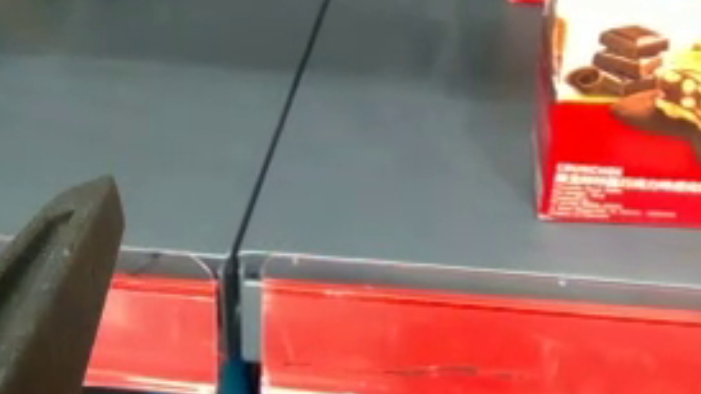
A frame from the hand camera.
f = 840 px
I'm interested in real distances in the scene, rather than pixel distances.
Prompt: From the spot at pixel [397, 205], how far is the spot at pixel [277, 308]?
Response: About 58 millimetres.

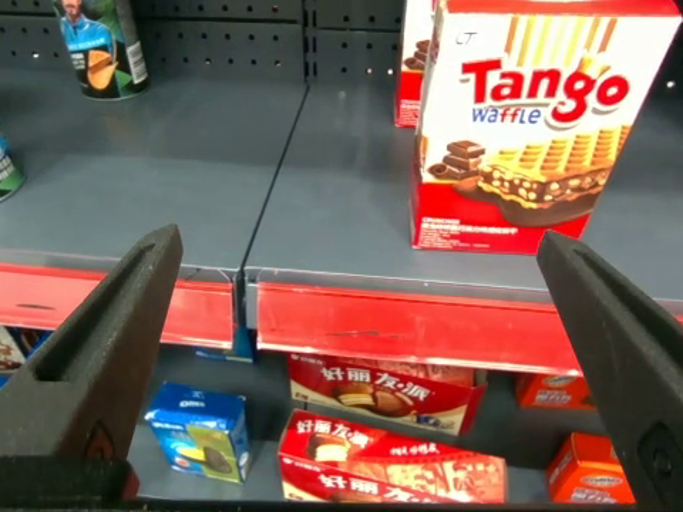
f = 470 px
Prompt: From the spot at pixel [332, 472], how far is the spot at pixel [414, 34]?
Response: About 424 millimetres.

